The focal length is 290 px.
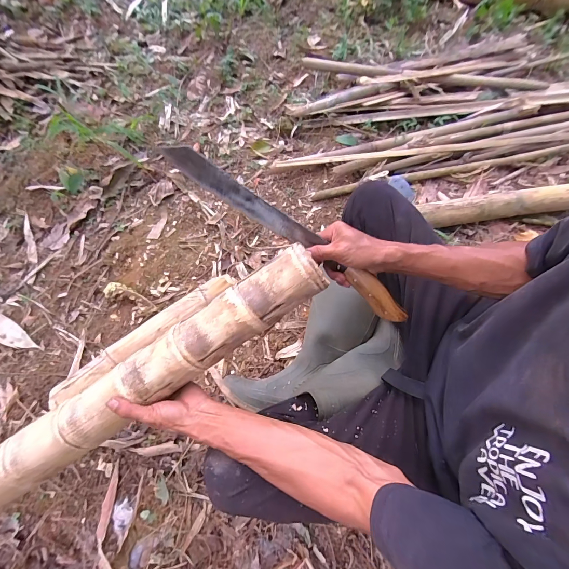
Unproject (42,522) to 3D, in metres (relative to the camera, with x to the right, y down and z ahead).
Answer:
(-0.505, 0.496, 0.609)

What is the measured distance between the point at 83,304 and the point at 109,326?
116 millimetres

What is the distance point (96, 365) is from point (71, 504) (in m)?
0.293

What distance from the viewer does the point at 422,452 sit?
39.0 cm

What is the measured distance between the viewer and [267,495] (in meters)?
0.378

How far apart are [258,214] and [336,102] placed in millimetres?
745

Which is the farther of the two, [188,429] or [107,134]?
[107,134]

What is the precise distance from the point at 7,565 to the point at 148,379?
0.646 metres

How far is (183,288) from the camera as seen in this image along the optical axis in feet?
2.467

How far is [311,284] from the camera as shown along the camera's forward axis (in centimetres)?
38.5

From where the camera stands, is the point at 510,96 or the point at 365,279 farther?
the point at 510,96

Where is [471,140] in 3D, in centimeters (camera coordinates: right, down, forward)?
(54.3, -41.7, 85.1)

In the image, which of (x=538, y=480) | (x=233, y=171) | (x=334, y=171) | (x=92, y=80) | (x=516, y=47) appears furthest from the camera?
(x=92, y=80)

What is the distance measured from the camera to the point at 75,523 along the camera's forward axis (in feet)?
2.002

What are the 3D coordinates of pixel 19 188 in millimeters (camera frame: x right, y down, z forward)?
(-859, -311, 945)

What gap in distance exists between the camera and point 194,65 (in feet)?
4.033

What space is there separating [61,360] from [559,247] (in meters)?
0.961

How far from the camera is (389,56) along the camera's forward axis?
3.824 feet

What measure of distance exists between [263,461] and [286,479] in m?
0.034

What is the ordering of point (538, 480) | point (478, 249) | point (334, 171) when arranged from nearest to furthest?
point (538, 480) → point (478, 249) → point (334, 171)

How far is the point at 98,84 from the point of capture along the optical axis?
1.239 metres

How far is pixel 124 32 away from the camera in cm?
141.6

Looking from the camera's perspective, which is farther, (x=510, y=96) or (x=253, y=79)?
(x=253, y=79)
